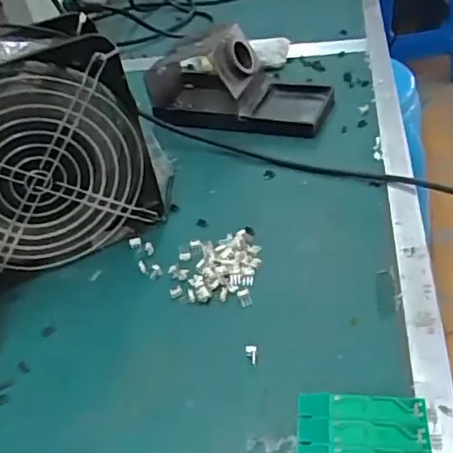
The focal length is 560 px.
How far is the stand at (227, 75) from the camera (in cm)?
51.1
